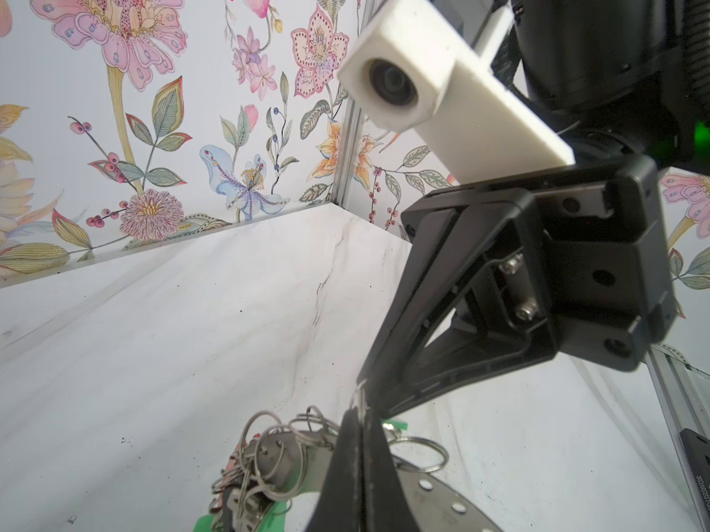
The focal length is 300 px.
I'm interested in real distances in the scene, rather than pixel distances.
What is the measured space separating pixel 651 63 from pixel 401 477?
0.187 metres

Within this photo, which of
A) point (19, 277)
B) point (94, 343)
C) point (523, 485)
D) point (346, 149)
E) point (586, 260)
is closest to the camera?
point (586, 260)

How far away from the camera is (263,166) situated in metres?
0.613

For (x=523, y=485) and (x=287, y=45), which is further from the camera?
(x=287, y=45)

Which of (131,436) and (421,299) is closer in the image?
(421,299)

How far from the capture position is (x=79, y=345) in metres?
0.306

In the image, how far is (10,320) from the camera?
311mm

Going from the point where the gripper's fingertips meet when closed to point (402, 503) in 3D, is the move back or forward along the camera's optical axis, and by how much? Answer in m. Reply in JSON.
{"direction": "back", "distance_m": 0.033}

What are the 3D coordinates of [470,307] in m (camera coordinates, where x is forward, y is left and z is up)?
(0.131, -0.051, -0.017)

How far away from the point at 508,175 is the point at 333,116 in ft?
2.206

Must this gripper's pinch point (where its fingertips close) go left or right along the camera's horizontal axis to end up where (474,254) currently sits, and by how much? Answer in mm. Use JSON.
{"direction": "right", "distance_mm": 40}

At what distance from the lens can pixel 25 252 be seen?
37.8 centimetres

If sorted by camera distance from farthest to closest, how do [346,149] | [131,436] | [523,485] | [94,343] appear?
[346,149] → [94,343] → [523,485] → [131,436]

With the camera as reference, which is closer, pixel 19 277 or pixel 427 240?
pixel 427 240

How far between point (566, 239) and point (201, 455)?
29.3 cm

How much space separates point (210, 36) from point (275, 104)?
152 mm

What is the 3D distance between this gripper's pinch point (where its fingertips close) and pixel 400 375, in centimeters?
2.2

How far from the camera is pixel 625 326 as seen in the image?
0.323ft

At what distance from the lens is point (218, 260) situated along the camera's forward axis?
0.471 m

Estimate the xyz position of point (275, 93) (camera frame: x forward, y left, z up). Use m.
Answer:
(0.561, 0.150, 0.305)

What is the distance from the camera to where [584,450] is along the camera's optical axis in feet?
1.100

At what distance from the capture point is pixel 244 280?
446 mm

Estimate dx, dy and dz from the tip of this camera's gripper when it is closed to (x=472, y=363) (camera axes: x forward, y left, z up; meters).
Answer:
(0.020, -0.044, 0.013)

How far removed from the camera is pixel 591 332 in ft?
0.353

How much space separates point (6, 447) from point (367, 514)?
1.043 feet

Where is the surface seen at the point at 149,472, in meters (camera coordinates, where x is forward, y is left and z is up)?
(0.235, 0.156, -0.147)

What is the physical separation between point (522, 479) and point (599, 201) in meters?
0.304
